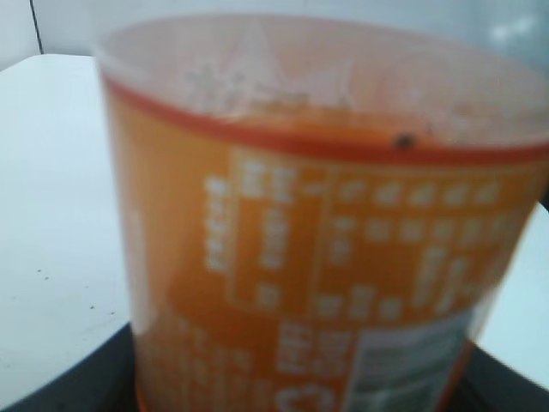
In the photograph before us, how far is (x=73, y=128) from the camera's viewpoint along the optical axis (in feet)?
1.30

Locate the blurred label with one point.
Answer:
(327, 257)

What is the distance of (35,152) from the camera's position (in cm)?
35.4

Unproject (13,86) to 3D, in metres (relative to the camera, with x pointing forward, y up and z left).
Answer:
(0.478, 0.119, 0.294)

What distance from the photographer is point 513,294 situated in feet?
0.80

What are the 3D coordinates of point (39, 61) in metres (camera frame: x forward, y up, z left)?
(0.559, 0.171, 0.308)

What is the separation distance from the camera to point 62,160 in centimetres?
34.6

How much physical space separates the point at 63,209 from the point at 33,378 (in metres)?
0.13

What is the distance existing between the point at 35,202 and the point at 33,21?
410mm

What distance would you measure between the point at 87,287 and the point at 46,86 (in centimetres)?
34.1

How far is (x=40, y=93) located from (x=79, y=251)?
286mm

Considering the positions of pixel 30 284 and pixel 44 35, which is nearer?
pixel 30 284

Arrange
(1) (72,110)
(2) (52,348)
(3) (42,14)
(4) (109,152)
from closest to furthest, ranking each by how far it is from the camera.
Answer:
(2) (52,348) → (4) (109,152) → (1) (72,110) → (3) (42,14)

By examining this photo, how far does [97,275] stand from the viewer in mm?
240

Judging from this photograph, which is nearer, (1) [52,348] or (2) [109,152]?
(1) [52,348]

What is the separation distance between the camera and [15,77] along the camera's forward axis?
1.641 feet

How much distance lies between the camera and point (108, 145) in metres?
0.36

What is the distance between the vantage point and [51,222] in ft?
0.91
